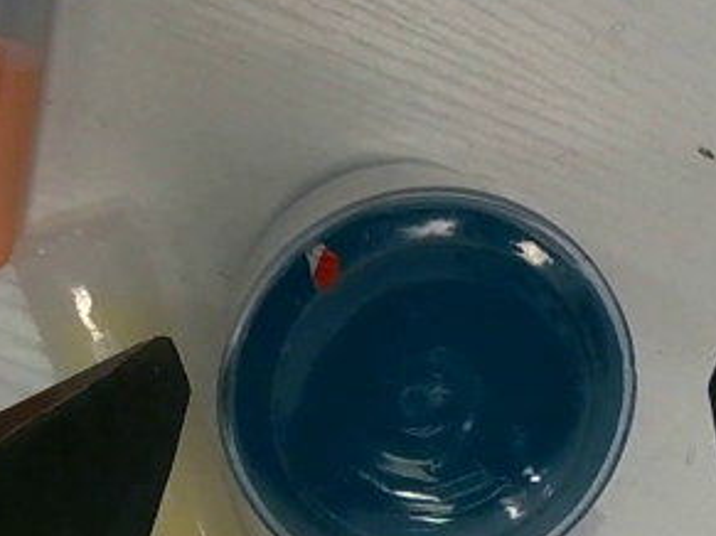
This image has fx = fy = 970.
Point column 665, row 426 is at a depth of 225 mm.
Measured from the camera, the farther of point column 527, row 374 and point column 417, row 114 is point column 417, row 114.
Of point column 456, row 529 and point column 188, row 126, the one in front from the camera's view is point column 456, row 529.
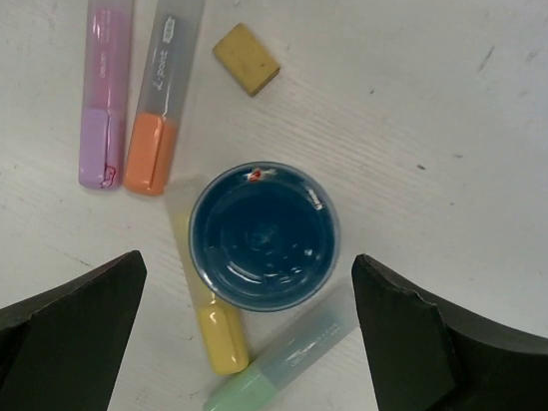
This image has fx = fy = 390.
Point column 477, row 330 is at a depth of 77 mm.
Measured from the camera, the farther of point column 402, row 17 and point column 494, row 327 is point column 402, row 17.
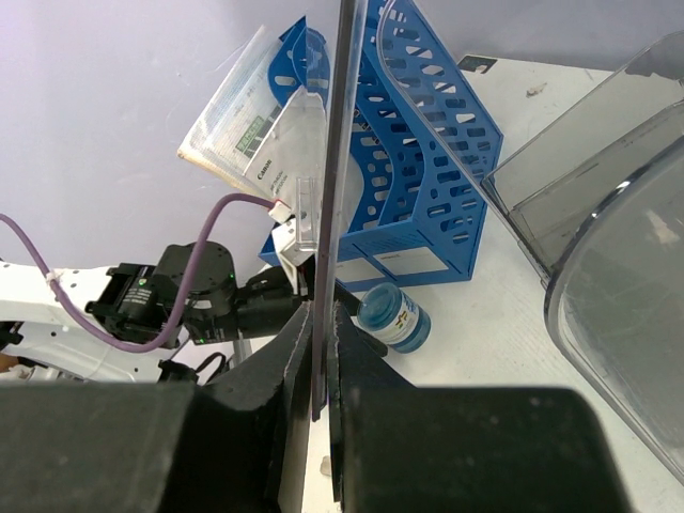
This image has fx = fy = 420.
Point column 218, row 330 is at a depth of 412 mm.
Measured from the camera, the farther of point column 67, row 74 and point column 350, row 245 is point column 67, row 74.
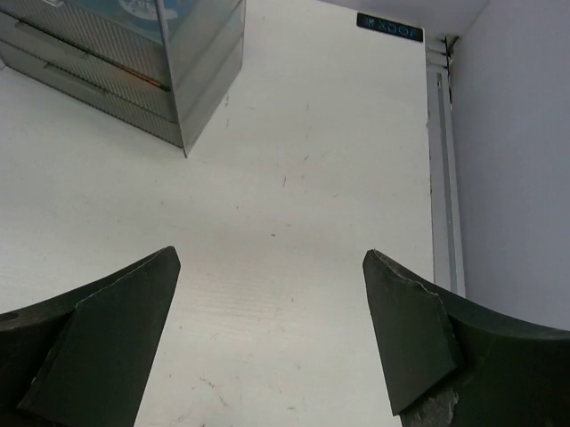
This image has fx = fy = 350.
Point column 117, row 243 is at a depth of 358 mm.
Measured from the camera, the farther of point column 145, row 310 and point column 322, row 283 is point column 322, row 283.
